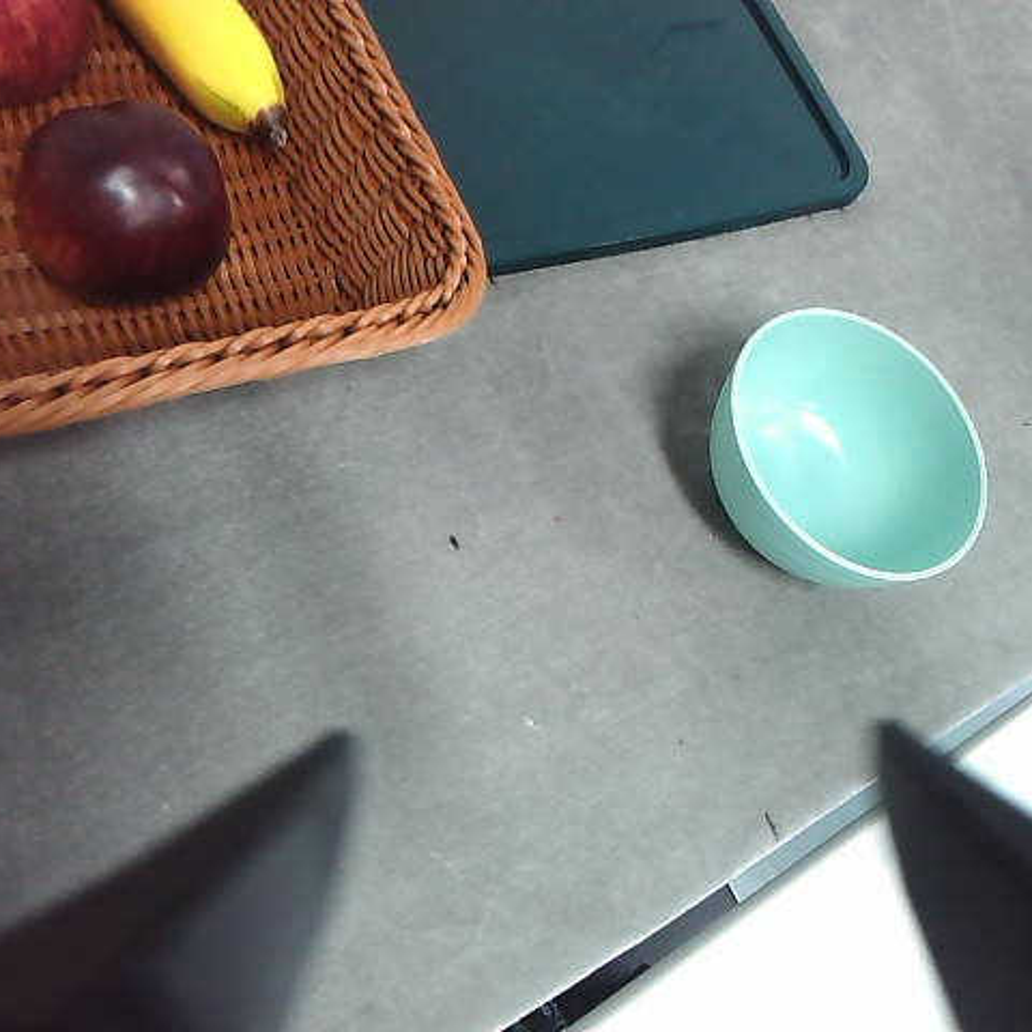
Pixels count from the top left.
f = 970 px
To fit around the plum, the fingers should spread 61 mm.
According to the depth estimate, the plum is 287 mm from the camera.
